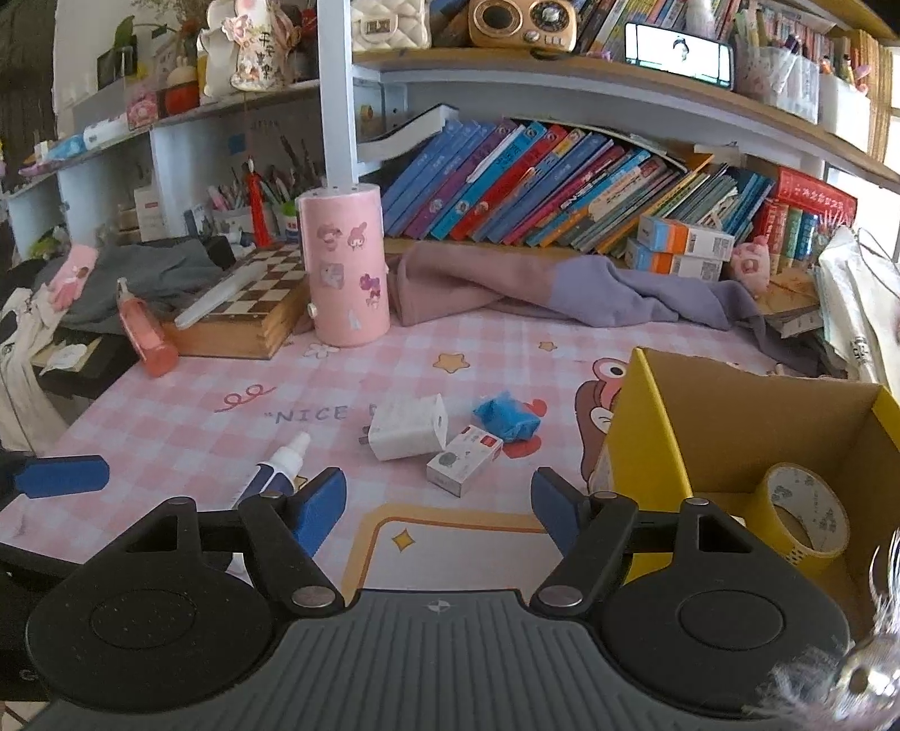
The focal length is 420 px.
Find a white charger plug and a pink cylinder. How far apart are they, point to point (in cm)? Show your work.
White charger plug: pixel (408, 427), depth ~ 28.9 cm
Pink cylinder: pixel (342, 232), depth ~ 37.1 cm
Difference across the image ~ 18.2 cm
Depth difference = 37.1 - 28.9 = 8.2 cm
Total distance = sqrt(difference across the image**2 + depth difference**2) = sqrt(18.2**2 + 8.2**2) = 20.0 cm
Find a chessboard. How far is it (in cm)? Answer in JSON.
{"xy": [251, 323], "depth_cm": 39.9}
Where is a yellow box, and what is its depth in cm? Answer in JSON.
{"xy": [704, 427], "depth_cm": 22.8}
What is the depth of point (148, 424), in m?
0.33
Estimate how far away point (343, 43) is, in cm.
39.5
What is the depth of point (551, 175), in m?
0.53
